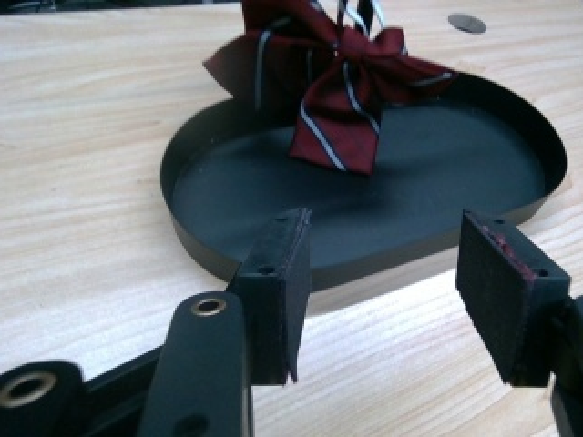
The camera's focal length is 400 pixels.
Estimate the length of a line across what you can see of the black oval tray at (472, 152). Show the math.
True size ≈ 29.2 cm
Opposite edges: (169, 206), (565, 163)
Size in the image = √((565 - 169)² + (206 - 163)²) = 398 px
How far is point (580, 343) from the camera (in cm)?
6.5
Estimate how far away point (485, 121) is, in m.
0.363
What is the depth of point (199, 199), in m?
0.260
